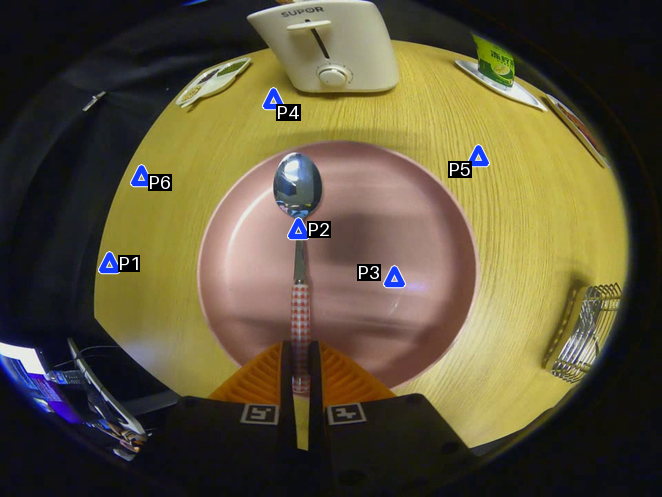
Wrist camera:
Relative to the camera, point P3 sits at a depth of 15.5 centimeters.
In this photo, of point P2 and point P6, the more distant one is point P6.
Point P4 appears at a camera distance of 23.4 centimeters.
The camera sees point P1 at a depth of 25.7 centimeters.
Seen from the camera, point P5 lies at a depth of 16.2 centimeters.
